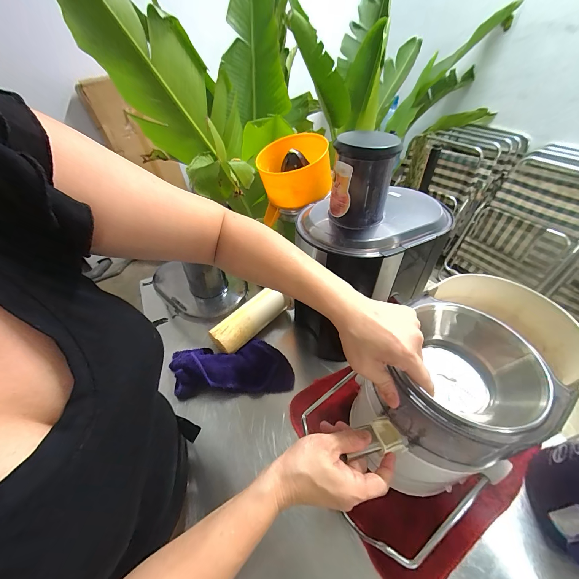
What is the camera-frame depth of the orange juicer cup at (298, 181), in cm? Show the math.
Edges: (272, 141), (272, 226)
Real span across the view ~ 19.2 cm
Span in pixels = 226 - 141 = 85 px
Focal length ~ 270 px
Distance = focal length * real span / span in pixels = 270 * 19.2 / 85 = 61.0 cm
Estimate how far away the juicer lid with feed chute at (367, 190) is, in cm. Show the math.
Edges: (296, 219), (454, 220)
Real span across the view ~ 23.4 cm
Span in pixels = sqrt((454 - 296)**2 + (220 - 219)**2) = 158 px
Distance = focal length * real span / span in pixels = 270 * 23.4 / 158 = 40.0 cm
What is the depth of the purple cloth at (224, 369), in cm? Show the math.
Edges: (174, 375), (290, 363)
Real span across the view ~ 23.2 cm
Span in pixels = sqrt((290 - 174)**2 + (375 - 363)**2) = 117 px
Distance = focal length * real span / span in pixels = 270 * 23.2 / 117 = 53.5 cm
